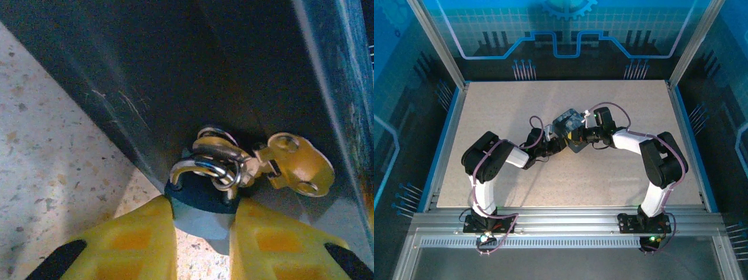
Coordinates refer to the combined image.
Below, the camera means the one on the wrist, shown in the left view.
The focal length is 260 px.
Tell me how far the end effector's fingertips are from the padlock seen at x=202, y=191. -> roughly 0.6 in
